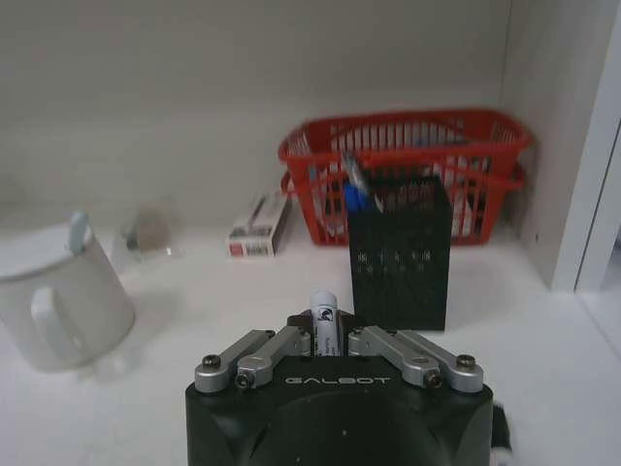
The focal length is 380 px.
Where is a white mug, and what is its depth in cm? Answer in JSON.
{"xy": [59, 304], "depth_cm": 27.4}
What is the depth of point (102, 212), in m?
0.611
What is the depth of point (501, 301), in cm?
31.8
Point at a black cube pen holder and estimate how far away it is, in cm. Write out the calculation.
Location: (401, 249)
Endpoints: (349, 254), (449, 254)
Size in the image = 449 − 349 = 100 px
Real size ≈ 6.9 cm
Distance from the camera = focal length × real size / size in the image = 380 × 6.9 / 100 = 26.2 cm
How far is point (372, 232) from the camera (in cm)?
26.0
